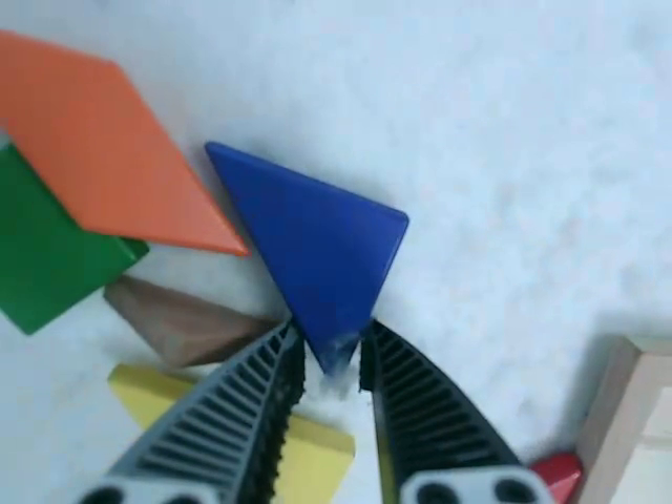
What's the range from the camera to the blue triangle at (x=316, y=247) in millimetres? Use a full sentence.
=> Seen from the camera, the blue triangle at (x=316, y=247) lies at a depth of 104 millimeters.
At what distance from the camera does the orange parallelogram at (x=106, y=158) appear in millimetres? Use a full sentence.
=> The distance from the camera to the orange parallelogram at (x=106, y=158) is 94 millimeters.
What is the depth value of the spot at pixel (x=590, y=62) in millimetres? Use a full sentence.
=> Along the camera's viewing axis, the spot at pixel (x=590, y=62) is 101 millimeters out.
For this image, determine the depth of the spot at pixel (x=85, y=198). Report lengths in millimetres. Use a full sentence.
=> The range from the camera to the spot at pixel (x=85, y=198) is 94 millimeters.
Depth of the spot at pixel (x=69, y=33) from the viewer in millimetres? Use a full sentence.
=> From the lens, the spot at pixel (x=69, y=33) is about 97 millimeters away.
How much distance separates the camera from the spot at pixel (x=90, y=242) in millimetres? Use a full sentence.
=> The depth of the spot at pixel (x=90, y=242) is 103 millimeters.
